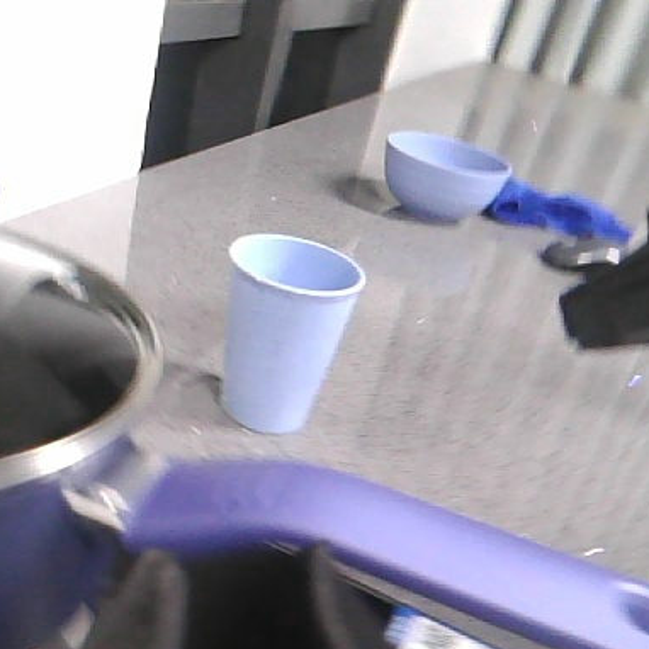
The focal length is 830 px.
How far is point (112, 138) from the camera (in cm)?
84.7
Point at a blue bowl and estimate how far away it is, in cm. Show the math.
Location: (444, 179)
Edge pixels: (386, 165), (496, 193)
Span in the image = √((496 − 386)² + (193 − 165)²) = 114 px
Real span ≈ 12.5 cm
Depth = focal length × real span / span in the image = 830 × 12.5 / 114 = 91.0 cm
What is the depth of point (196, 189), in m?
0.890
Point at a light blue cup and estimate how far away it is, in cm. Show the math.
Location: (281, 361)
Edge pixels: (287, 432), (298, 238)
Span in the image = √((298 − 287)² + (432 − 238)²) = 194 px
Real span ≈ 12.3 cm
Depth = focal length × real span / span in the image = 830 × 12.3 / 194 = 52.6 cm
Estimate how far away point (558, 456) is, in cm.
55.7
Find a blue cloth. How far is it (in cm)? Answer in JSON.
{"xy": [522, 204], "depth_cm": 100.0}
